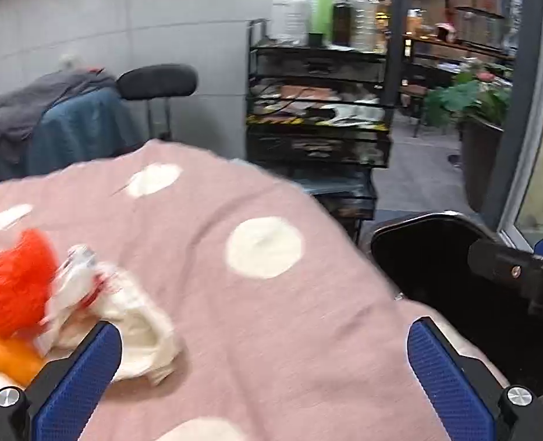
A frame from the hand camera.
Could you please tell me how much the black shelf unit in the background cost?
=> I'm sorry, but the photo can't tell me what it cost.
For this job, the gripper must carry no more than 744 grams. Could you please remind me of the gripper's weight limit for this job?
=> 744 grams
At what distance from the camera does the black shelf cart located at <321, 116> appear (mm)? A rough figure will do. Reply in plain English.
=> About 742 mm.
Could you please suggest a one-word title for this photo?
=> Workspace
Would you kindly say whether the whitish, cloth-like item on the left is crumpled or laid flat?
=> It is crumpled.
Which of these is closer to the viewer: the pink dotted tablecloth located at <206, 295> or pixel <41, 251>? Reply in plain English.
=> Pixel <41, 251> is closer to the camera.
